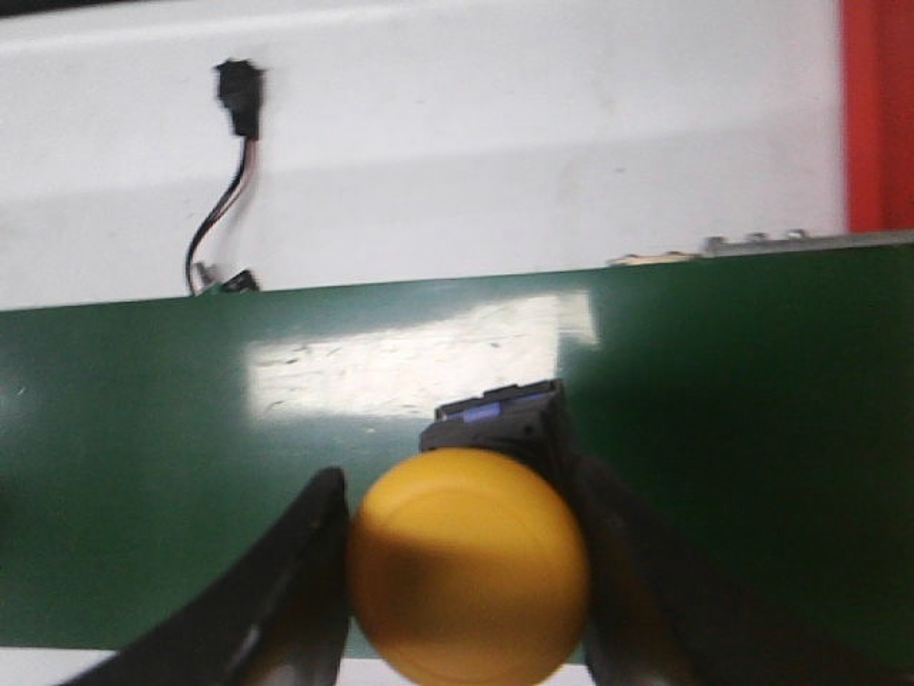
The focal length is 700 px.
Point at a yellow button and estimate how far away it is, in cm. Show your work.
Pixel: (470, 565)
Edges: (349, 566), (586, 566)
Span in the image = 586 - 349 = 237 px
True span ≈ 3.2 cm
Depth = focal length * true span / span in the image = 700 * 3.2 / 237 = 9.5 cm
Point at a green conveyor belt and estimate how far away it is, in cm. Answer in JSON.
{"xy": [144, 473], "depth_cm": 30.2}
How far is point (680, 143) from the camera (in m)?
0.33
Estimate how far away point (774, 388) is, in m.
0.25
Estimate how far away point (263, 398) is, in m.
0.29
